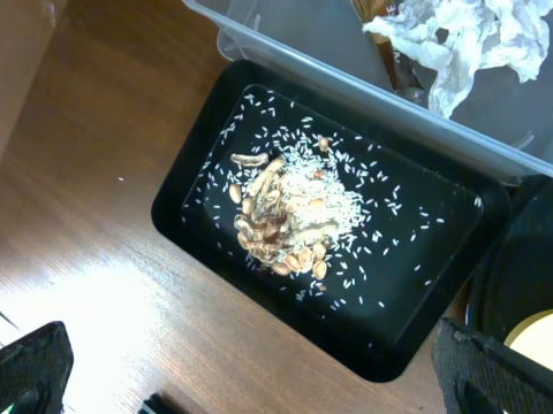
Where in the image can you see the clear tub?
(348, 79)

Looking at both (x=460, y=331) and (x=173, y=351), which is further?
(x=173, y=351)

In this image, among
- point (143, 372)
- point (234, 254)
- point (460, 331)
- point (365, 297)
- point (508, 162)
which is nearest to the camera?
point (460, 331)

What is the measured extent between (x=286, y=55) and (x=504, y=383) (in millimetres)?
262

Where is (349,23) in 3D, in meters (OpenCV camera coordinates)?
(0.069, -0.176, 0.361)

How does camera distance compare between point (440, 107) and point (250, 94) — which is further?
point (250, 94)

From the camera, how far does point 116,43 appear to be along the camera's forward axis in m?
0.439

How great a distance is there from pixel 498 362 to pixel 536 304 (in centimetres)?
29.3

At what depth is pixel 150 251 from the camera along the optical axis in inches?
16.41

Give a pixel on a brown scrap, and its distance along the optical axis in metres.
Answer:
(386,53), 0.322 metres

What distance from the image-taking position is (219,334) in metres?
0.390

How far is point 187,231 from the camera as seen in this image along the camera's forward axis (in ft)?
1.309

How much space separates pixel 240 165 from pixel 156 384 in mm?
263

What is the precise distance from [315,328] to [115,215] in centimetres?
26.1

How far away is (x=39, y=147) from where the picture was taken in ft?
1.538

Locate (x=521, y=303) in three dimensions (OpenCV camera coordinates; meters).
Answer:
(0.198, 0.078, 0.312)

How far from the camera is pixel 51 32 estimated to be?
0.466 meters

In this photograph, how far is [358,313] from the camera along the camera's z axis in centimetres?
34.8

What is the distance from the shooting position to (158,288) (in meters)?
0.413
